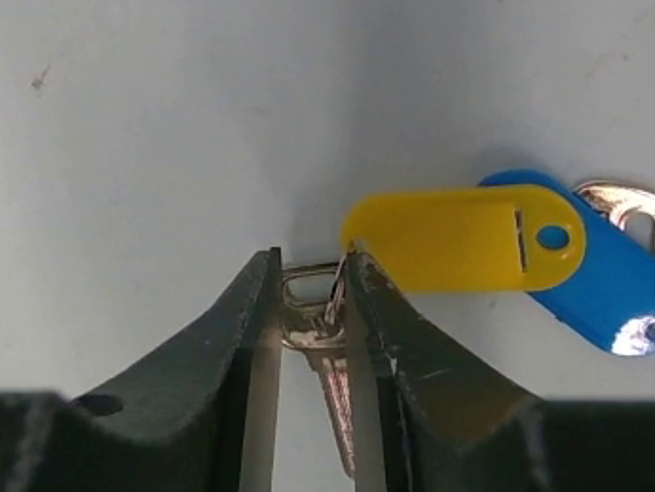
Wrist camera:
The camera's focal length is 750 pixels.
Operator: Poking the blue tag at [623, 299] so it drifts away from the yellow-tagged key at [488, 238]: left or right side, as the camera sees it?
a. right
b. left
Robot: b. left
Operator: To help someone find the yellow-tagged key at [488, 238], should I tell them to look right of the blue tag at [623, 299] in the image?
a. yes
b. no
Robot: b. no
